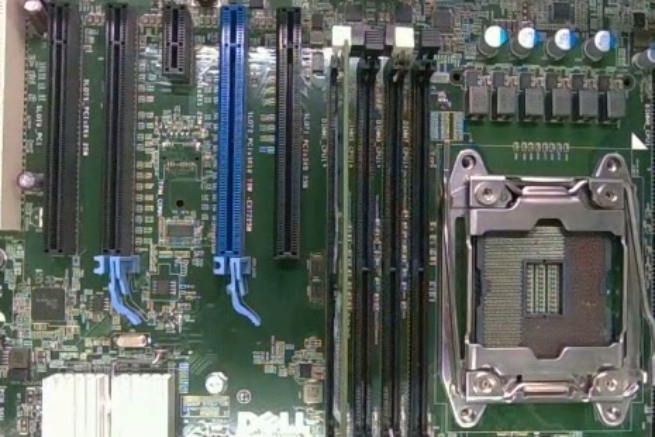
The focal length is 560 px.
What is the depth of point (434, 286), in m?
0.207
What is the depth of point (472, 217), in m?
0.203
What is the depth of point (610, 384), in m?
0.205
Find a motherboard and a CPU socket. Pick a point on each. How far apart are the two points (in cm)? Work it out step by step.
Motherboard: pixel (407, 181), depth: about 20.8 cm
CPU socket: pixel (545, 305), depth: about 20.8 cm
Difference in the image plane: about 7.0 cm
Depth difference = 20.8 - 20.8 = 0.0 cm
Total distance = sqrt(difference in the image plane^2 + depth difference^2) = sqrt(7.0^2 + 0.0^2) = 7.0 cm
